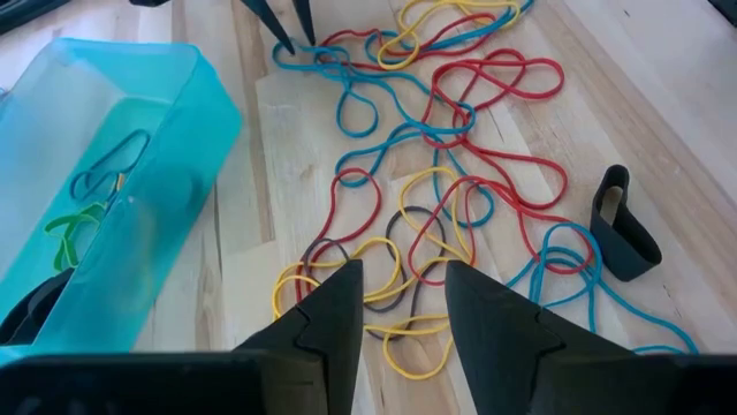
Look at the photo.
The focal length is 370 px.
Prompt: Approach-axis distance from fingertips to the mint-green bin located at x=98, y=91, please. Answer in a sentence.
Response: Counting only the direction the gripper points, the mint-green bin located at x=98, y=91 is ahead of the jaw tips by 28.3 cm.

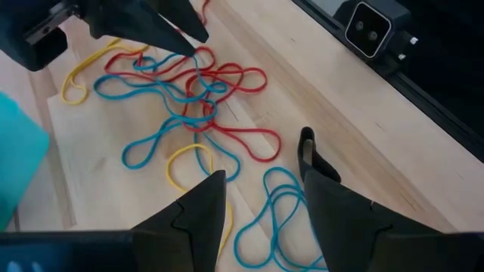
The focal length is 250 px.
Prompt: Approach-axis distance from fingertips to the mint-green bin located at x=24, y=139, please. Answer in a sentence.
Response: Counting only the direction the gripper points, the mint-green bin located at x=24, y=139 is ahead of the jaw tips by 10.3 cm.

